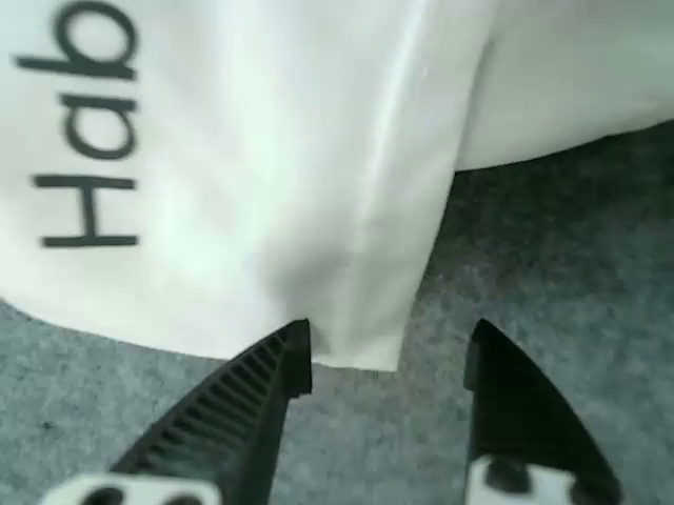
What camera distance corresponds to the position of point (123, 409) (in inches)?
7.73

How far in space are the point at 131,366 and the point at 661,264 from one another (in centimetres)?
18.7

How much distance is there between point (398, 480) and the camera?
170mm

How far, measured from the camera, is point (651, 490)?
14.7cm

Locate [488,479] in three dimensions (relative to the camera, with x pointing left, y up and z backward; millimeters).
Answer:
(-24, -35, -74)

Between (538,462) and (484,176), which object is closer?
(538,462)

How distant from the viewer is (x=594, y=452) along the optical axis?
8.2cm

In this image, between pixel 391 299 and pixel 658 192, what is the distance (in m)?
0.08

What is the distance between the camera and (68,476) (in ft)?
0.70

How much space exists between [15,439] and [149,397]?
0.08 metres

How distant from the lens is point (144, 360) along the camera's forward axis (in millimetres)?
188

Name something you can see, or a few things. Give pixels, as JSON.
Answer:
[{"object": "white shirt", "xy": [263, 159]}]

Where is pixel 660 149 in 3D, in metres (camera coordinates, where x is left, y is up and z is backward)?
(-0.087, 0.028, -0.128)

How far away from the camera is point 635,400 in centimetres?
14.3

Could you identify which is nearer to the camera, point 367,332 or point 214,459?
point 214,459

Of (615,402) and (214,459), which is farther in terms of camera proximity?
(615,402)

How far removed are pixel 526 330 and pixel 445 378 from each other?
0.099 ft

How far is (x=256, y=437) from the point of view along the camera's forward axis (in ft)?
0.29
